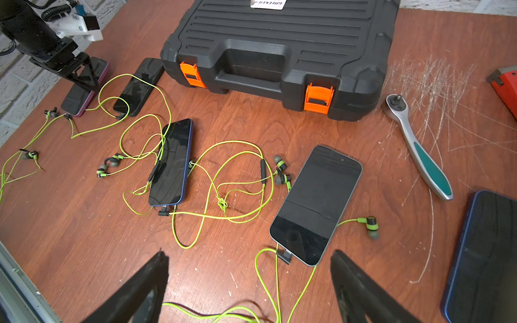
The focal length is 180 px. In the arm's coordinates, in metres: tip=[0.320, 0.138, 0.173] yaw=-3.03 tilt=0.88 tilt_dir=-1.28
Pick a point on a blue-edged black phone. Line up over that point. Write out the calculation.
Blue-edged black phone: at (169, 178)
Where the gripper would land: (275, 249)
Error right in the picture ≈ -0.167 m
Error up in the picture ≈ 0.094 m
Picture right, in the arm's axes = (cos(yaw), sin(yaw)) = (cos(-3.03), sin(-3.03)) = (-0.994, -0.111)
Picture up, in the arm's axes = (-sin(yaw), cos(yaw)) = (0.111, -0.994)
Move = error right * picture right + error up * picture up = -0.167 * (-0.994, -0.111) + 0.094 * (0.111, -0.994) = (0.176, -0.075) m
Target = tip + move = (0.320, 0.138) + (0.176, -0.075) = (0.496, 0.063) m
Length of the move = sqrt(0.176^2 + (-0.075)^2) = 0.191 m
Lined up before the move (within 0.02 m)? 0.191 >= 0.02, so no
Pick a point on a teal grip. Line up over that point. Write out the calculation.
Teal grip: at (437, 175)
Where the gripper would land: (275, 249)
Error right in the picture ≈ 0.203 m
Error up in the picture ≈ 0.082 m
Picture right, in the arm's axes = (cos(yaw), sin(yaw)) = (cos(-3.03), sin(-3.03)) = (-0.994, -0.111)
Picture up, in the arm's axes = (-sin(yaw), cos(yaw)) = (0.111, -0.994)
Move = error right * picture right + error up * picture up = 0.203 * (-0.994, -0.111) + 0.082 * (0.111, -0.994) = (-0.193, -0.104) m
Target = tip + move = (0.320, 0.138) + (-0.193, -0.104) = (0.127, 0.034) m
Length of the move = sqrt((-0.193)^2 + (-0.104)^2) = 0.219 m
Lined up before the move (within 0.02 m)? 0.219 >= 0.02, so no
